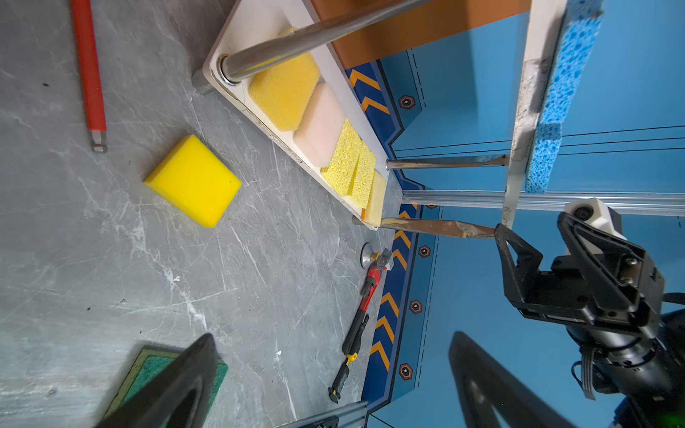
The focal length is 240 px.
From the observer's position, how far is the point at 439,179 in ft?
3.010

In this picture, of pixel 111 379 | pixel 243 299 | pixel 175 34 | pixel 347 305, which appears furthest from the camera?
pixel 347 305

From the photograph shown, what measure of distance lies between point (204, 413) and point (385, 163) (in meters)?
0.632

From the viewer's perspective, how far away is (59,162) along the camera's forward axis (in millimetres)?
214

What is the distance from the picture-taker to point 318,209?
0.527m

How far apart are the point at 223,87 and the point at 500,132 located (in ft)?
2.267

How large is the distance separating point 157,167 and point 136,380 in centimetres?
21.3

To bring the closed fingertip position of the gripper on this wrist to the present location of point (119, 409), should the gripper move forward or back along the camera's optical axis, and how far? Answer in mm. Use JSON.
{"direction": "back", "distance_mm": 35}

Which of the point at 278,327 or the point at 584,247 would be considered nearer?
the point at 584,247

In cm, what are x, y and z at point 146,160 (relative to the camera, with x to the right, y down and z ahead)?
(-20.8, -5.2, 26.8)

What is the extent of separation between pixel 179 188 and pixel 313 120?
0.197 meters

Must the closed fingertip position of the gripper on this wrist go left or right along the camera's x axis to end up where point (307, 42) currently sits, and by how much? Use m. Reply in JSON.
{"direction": "left", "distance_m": 0.021}

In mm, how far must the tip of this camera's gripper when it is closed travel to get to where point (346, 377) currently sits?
667

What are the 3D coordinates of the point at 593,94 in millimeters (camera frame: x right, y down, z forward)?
(540, -224, 499)

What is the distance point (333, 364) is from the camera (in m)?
0.615

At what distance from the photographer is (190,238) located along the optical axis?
31.0 cm

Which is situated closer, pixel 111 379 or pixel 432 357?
pixel 111 379

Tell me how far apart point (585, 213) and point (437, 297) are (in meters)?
0.642

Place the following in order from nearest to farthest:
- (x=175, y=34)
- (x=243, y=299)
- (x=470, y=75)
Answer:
1. (x=175, y=34)
2. (x=243, y=299)
3. (x=470, y=75)

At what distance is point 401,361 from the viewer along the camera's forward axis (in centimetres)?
81.8

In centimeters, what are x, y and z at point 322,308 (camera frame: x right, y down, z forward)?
(-2.6, 21.7, 56.4)

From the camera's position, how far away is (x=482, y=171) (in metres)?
0.804

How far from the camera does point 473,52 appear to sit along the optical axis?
50.0cm

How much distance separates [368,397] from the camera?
0.817 meters

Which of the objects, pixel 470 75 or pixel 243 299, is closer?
pixel 243 299

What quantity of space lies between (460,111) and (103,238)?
2.412ft

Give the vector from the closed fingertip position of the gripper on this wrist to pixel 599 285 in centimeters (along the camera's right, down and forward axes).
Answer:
(22.6, 0.9, 10.9)
